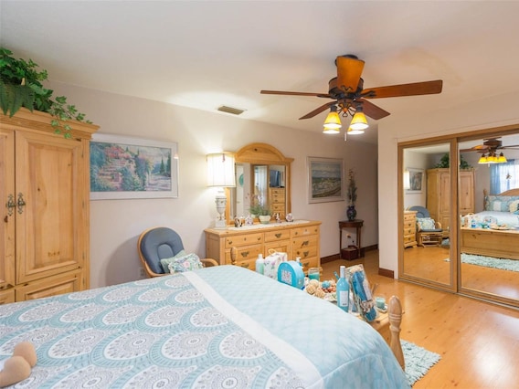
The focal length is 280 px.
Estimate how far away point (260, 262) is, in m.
2.211
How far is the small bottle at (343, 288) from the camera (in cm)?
174.1
